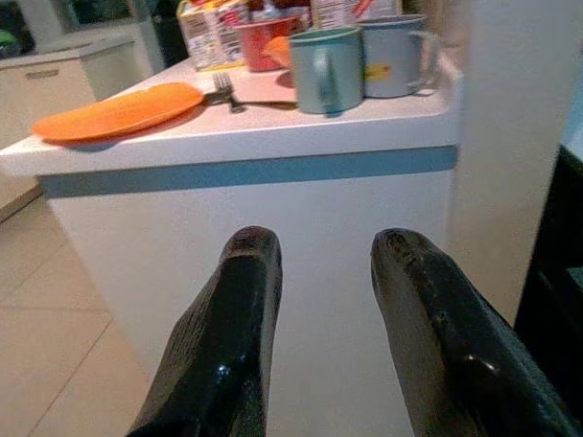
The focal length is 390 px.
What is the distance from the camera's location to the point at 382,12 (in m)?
0.645

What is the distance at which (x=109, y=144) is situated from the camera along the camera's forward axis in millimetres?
462

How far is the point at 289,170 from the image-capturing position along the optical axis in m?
0.461

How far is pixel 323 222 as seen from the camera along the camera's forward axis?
1.622 ft

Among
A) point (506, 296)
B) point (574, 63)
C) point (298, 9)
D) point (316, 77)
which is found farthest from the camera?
point (298, 9)

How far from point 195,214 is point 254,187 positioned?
0.316 feet

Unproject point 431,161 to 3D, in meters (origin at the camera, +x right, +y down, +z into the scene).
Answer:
(0.152, -0.062, 0.423)

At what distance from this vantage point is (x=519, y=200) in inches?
16.62

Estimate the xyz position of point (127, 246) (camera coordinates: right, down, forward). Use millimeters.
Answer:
(-241, 41, 574)

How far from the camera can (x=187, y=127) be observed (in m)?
0.468

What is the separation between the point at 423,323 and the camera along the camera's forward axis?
6.7 centimetres

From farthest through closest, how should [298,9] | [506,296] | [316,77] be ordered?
[298,9], [506,296], [316,77]

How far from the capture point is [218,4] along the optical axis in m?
0.767

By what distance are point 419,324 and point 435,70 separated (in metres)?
0.430

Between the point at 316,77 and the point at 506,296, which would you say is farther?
the point at 506,296

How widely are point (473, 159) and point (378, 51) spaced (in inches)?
6.20

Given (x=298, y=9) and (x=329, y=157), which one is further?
(x=298, y=9)

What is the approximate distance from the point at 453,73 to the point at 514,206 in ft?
0.533

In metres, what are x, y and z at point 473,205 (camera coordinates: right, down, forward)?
(0.205, -0.015, 0.436)

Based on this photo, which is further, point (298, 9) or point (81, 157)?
point (298, 9)

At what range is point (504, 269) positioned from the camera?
0.479 meters

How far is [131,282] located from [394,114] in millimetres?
467

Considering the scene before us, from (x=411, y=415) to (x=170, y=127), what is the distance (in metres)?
0.460
